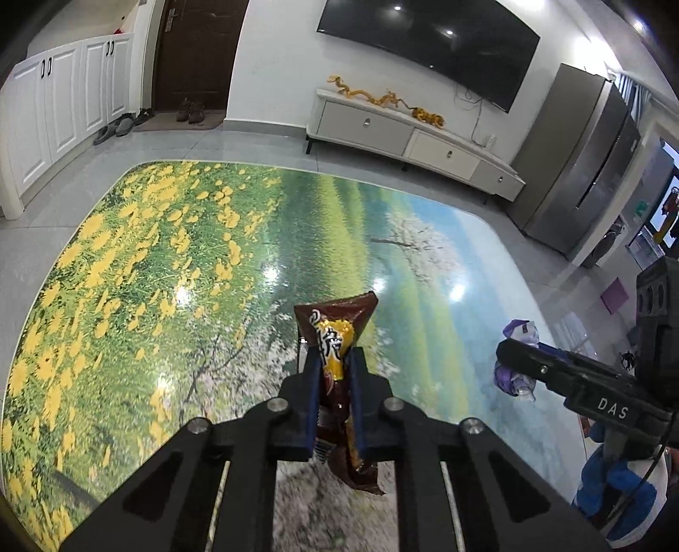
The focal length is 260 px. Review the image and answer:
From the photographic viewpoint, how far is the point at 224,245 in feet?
0.701

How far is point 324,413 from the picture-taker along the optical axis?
9.7 centimetres

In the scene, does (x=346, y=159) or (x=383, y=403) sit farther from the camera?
(x=346, y=159)

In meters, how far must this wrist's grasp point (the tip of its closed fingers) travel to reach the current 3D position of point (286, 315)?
0.068

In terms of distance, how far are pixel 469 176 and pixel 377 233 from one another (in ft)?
6.256

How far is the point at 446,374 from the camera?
0.615 ft

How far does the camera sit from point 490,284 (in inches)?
11.24

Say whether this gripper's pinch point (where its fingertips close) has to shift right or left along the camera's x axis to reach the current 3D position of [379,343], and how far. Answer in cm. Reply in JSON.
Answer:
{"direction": "right", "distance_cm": 3.3}

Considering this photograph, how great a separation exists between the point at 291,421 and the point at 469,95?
89.29 inches

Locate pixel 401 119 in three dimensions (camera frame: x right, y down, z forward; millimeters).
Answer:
(415, -1048, 1365)

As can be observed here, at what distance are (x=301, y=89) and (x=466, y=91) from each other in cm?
123.7

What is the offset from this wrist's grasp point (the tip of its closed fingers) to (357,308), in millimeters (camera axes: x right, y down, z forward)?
(11, -23, 2)

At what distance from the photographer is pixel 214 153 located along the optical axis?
1.276 meters

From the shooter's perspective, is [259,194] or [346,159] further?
[346,159]

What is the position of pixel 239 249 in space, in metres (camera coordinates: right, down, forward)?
(-0.084, -0.032, 0.216)

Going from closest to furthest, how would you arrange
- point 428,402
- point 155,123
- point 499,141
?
point 428,402 < point 155,123 < point 499,141

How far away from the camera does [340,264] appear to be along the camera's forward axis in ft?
0.771

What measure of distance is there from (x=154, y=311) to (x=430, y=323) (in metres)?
0.225

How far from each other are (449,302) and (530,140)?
99.16 inches

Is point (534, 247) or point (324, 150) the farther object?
point (534, 247)

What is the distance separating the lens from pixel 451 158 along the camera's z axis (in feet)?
5.213

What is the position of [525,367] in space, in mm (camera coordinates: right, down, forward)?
(121, 52, 128)

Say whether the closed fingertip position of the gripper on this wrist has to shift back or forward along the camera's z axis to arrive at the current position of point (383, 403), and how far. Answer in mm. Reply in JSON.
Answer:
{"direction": "back", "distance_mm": 55}

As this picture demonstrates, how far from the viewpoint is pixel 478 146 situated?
5.711ft

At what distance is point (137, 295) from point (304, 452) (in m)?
0.178

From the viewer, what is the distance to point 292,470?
120mm

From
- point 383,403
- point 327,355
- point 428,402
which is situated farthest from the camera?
point 428,402
